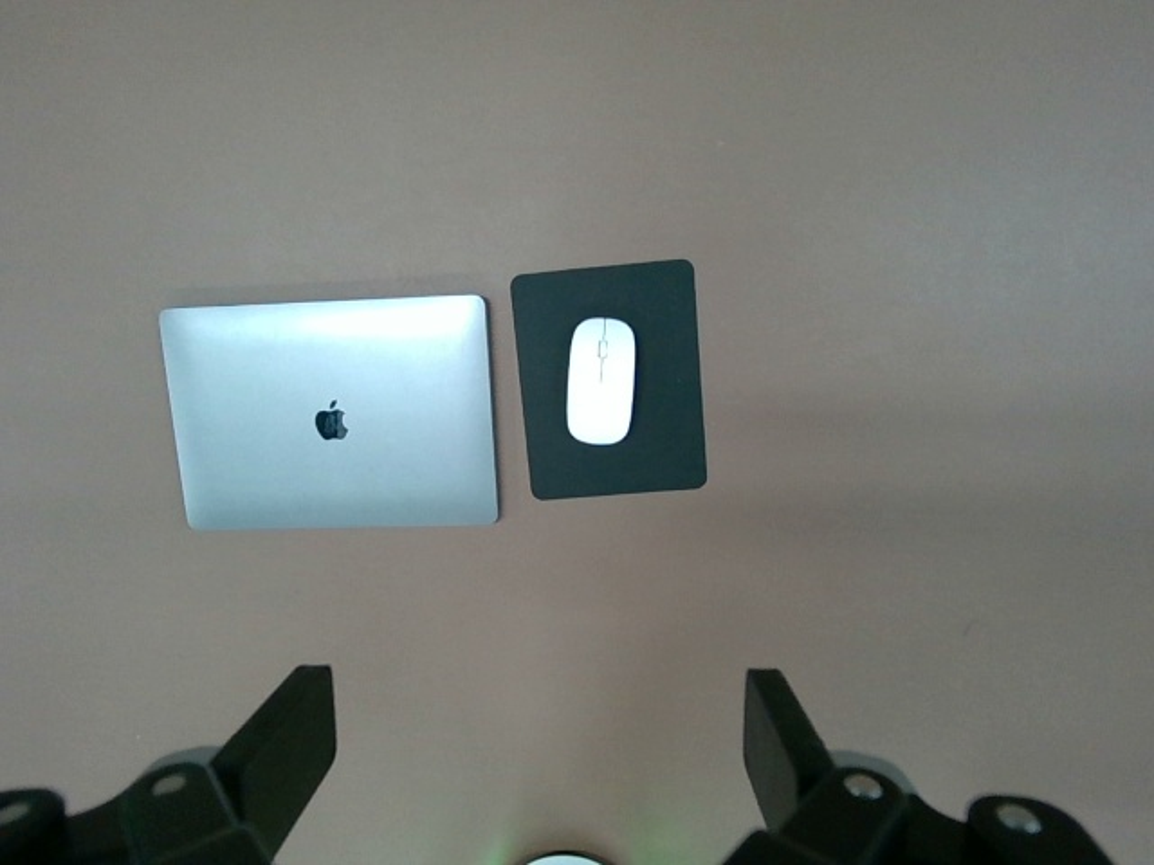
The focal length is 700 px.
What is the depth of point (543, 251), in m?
0.620
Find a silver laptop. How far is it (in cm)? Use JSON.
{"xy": [334, 413], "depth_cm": 64.5}
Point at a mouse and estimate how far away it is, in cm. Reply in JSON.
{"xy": [603, 350], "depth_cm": 62.2}
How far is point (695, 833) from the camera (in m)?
0.713
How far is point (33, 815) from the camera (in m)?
0.096
